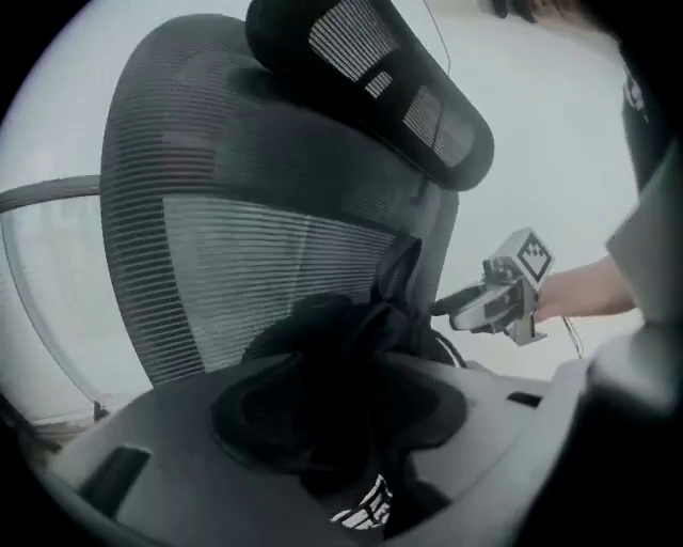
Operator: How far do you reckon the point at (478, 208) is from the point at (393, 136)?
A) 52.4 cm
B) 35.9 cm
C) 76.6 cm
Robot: A)
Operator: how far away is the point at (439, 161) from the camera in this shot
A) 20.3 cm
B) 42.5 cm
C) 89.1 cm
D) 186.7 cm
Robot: A)
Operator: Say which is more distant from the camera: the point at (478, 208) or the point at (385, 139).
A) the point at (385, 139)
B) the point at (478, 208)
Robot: B)
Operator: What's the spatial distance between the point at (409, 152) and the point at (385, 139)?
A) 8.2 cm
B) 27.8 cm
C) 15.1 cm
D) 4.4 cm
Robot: D)
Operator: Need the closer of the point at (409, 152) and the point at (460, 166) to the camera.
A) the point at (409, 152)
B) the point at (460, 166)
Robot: A)
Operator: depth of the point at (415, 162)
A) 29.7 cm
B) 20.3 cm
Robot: B)
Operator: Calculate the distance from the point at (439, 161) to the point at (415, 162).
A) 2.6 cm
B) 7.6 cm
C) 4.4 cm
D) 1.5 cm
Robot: C)
